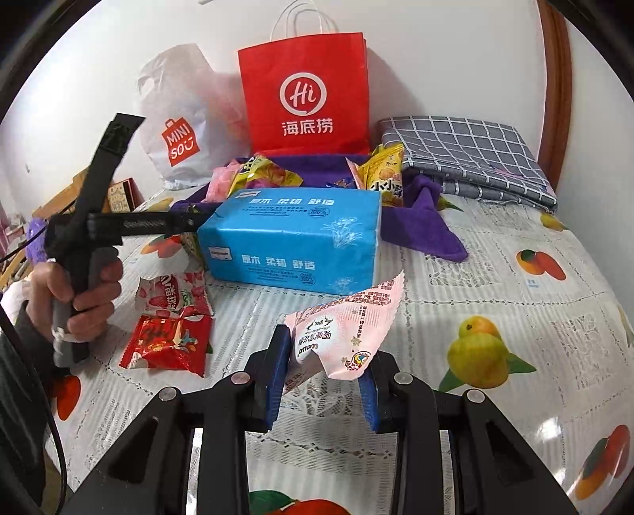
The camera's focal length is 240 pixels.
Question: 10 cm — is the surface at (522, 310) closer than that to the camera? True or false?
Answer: false

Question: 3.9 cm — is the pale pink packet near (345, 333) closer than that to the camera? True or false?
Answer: false

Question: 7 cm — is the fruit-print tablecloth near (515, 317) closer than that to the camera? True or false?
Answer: false

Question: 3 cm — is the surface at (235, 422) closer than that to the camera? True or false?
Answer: false

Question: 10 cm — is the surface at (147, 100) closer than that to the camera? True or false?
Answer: false

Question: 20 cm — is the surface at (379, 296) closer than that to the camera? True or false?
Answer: true

